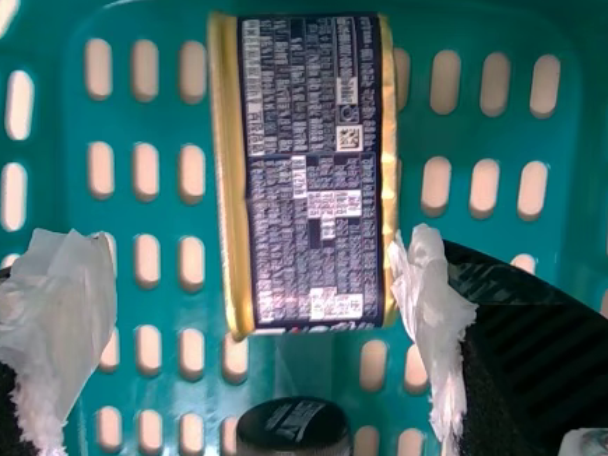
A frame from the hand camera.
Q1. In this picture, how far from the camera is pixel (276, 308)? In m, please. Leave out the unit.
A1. 0.160

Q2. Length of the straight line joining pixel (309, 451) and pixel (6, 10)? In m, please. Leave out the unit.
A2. 0.165

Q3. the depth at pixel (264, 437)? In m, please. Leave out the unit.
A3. 0.178

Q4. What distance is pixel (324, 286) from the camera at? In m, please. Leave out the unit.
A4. 0.158

